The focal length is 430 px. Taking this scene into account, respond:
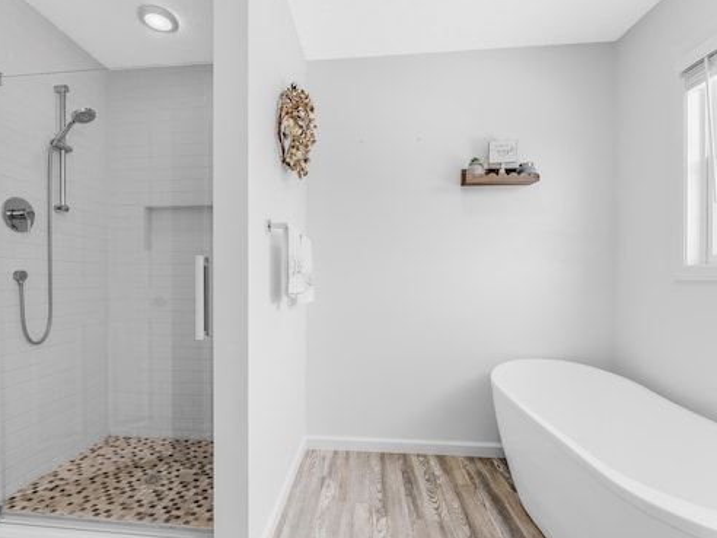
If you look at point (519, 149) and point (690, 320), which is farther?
point (519, 149)

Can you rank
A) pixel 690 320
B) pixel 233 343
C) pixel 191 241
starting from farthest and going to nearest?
pixel 690 320, pixel 191 241, pixel 233 343

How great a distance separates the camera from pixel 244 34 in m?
1.50

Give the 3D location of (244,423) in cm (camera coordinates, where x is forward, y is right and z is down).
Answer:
(148, -41, 55)

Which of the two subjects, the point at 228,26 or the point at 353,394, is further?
the point at 353,394

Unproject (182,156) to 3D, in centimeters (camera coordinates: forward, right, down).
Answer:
(178, -75, -48)

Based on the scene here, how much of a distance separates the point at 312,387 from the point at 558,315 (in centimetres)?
166

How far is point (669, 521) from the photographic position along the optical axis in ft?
3.60

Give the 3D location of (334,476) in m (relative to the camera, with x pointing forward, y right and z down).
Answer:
(2.42, -0.14, 1.19)

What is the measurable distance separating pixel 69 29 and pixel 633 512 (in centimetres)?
289

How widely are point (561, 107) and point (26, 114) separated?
9.68 feet

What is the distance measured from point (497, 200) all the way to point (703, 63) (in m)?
1.12

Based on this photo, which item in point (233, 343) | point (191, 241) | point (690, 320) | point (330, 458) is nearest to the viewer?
point (233, 343)

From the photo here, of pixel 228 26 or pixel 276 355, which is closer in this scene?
pixel 228 26

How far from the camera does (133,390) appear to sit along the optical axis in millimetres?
1867

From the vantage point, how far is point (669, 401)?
7.37 feet

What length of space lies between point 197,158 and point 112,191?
0.46m

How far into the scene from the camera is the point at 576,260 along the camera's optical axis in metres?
2.80

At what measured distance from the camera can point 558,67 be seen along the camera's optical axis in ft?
9.24

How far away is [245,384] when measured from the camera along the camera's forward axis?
1485 mm

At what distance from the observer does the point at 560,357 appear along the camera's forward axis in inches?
110

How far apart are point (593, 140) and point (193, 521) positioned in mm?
3035

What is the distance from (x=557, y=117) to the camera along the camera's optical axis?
2.81 meters
